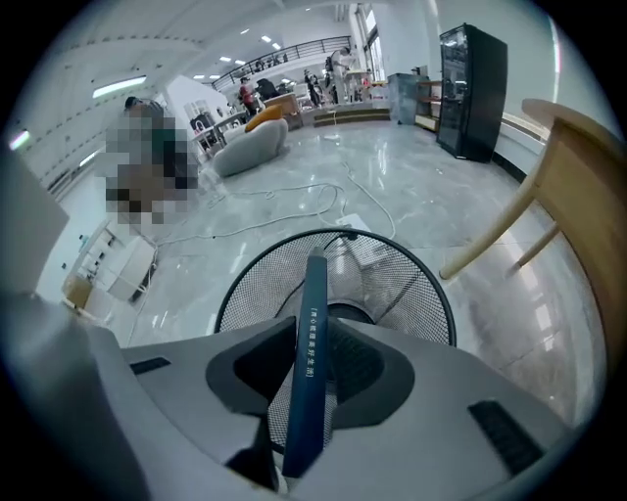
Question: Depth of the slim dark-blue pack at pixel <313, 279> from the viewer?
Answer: 0.128 m

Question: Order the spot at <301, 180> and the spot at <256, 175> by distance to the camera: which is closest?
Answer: the spot at <301, 180>

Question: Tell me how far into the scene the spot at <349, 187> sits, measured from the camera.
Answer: 0.724 m

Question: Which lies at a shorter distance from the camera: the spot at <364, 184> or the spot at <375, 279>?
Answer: the spot at <375, 279>

